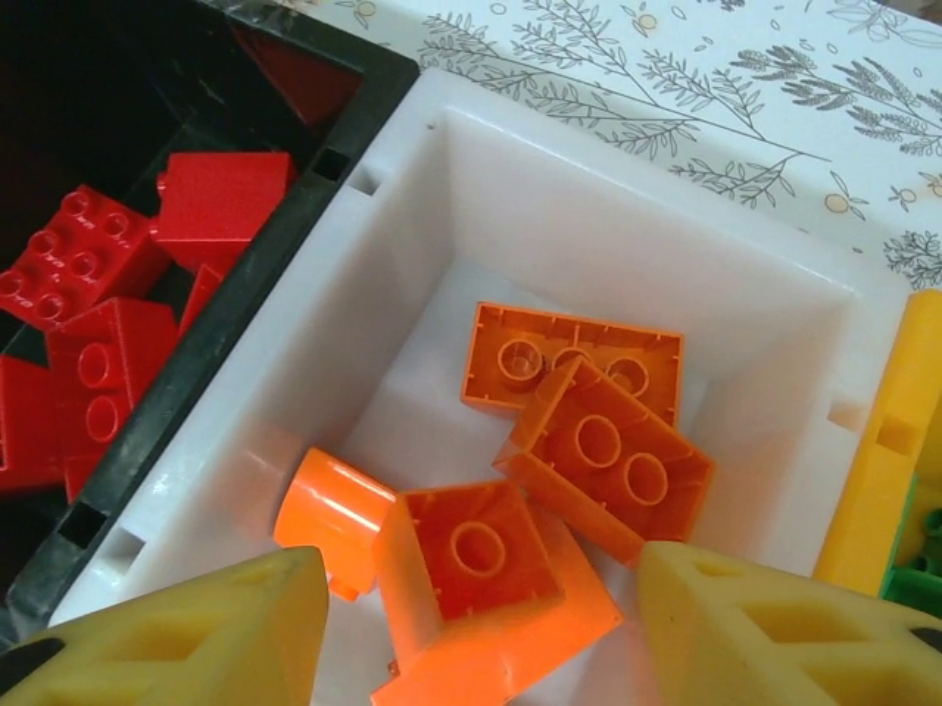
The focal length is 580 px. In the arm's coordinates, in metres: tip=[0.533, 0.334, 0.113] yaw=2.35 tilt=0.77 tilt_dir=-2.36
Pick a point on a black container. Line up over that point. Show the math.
Black container: at (262, 265)
Spot straight below the gripper: (481, 565)
Offset right in the picture ≈ -0.046 m
Offset up in the picture ≈ 0.062 m
Picture right, in the arm's axes = (cos(yaw), sin(yaw)) = (cos(2.35), sin(2.35)) = (-0.703, 0.711)
Picture up, in the arm's axes = (-sin(yaw), cos(yaw)) = (-0.711, -0.703)
Move = offset right × picture right + offset up × picture up = -0.046 × (-0.703, 0.711) + 0.062 × (-0.711, -0.703) = (-0.012, -0.076) m
New position = tip + move = (0.533, 0.334) + (-0.012, -0.076) = (0.521, 0.258) m
Length of the move = √((-0.012)² + (-0.076)²) = 0.077 m
Already lined up (within 0.02 m)? 0.077 ≥ 0.02, so no
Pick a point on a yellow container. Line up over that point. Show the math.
Yellow container: at (883, 455)
Spot straight below the gripper: (481, 565)
Offset right in the picture ≈ 0.079 m
Offset up in the picture ≈ 0.019 m
Picture right, in the arm's axes = (cos(yaw), sin(yaw)) = (cos(2.35), sin(2.35)) = (-0.703, 0.711)
Picture up, in the arm's axes = (-sin(yaw), cos(yaw)) = (-0.711, -0.703)
Move = offset right × picture right + offset up × picture up = 0.079 × (-0.703, 0.711) + 0.019 × (-0.711, -0.703) = (-0.069, 0.043) m
New position = tip + move = (0.533, 0.334) + (-0.069, 0.043) = (0.464, 0.377) m
Length of the move = √((-0.069)² + 0.043²) = 0.081 m
Already lined up (within 0.02 m)? 0.081 ≥ 0.02, so no
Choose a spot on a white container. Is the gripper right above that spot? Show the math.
White container: at (486, 191)
Spot straight below the gripper: (481, 565)
Offset right in the picture ≈ 0.003 m
Offset up in the picture ≈ 0.094 m
Picture right, in the arm's axes = (cos(yaw), sin(yaw)) = (cos(2.35), sin(2.35)) = (-0.703, 0.711)
Picture up, in the arm's axes = (-sin(yaw), cos(yaw)) = (-0.711, -0.703)
Move = offset right × picture right + offset up × picture up = 0.003 × (-0.703, 0.711) + 0.094 × (-0.711, -0.703) = (-0.069, -0.064) m
New position = tip + move = (0.533, 0.334) + (-0.069, -0.064) = (0.464, 0.270) m
Length of the move = √((-0.069)² + (-0.064)²) = 0.094 m
Lined up (within 0.02 m)? 0.094 ≥ 0.02, so no
